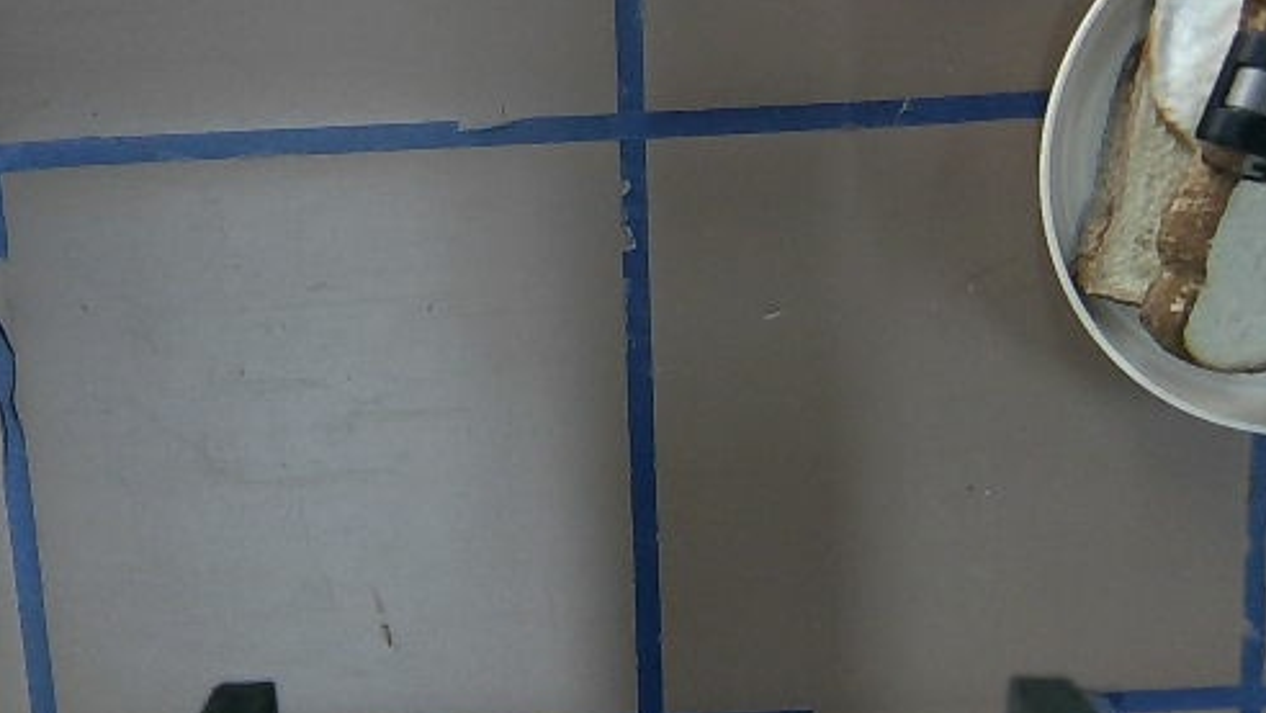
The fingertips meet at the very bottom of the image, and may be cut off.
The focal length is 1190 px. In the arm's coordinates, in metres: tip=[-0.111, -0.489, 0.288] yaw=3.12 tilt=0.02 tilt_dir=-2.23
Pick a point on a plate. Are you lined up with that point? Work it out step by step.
Plate: pixel (1074, 173)
Going straight down, the gripper lands at: (570, 357)
Gap right in the picture ~ 0.184 m
Gap up in the picture ~ 0.065 m
Picture right, in the arm's axes = (cos(yaw), sin(yaw)) = (cos(3.12), sin(3.12)) = (-1.000, 0.022)
Picture up, in the arm's axes = (-sin(yaw), cos(yaw)) = (-0.022, -1.000)
Move = gap right * picture right + gap up * picture up = 0.184 * (-1.000, 0.022) + 0.065 * (-0.022, -1.000) = (-0.185, -0.061) m
Target = tip + move = (-0.111, -0.489) + (-0.185, -0.061) = (-0.296, -0.550) m
Length of the move = sqrt((-0.185)**2 + (-0.061)**2) = 0.195 m
Lined up (within 0.02 m)? 0.195 >= 0.02, so no
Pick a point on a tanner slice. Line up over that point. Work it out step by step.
Tanner slice: pixel (1128, 202)
Going straight down, the gripper lands at: (570, 357)
Gap right in the picture ~ 0.198 m
Gap up in the picture ~ 0.055 m
Picture right, in the arm's axes = (cos(yaw), sin(yaw)) = (cos(3.12), sin(3.12)) = (-1.000, 0.022)
Picture up, in the arm's axes = (-sin(yaw), cos(yaw)) = (-0.022, -1.000)
Move = gap right * picture right + gap up * picture up = 0.198 * (-1.000, 0.022) + 0.055 * (-0.022, -1.000) = (-0.199, -0.051) m
Target = tip + move = (-0.111, -0.489) + (-0.199, -0.051) = (-0.310, -0.540) m
Length of the move = sqrt((-0.199)**2 + (-0.051)**2) = 0.205 m
Already lined up (within 0.02 m)? 0.205 >= 0.02, so no
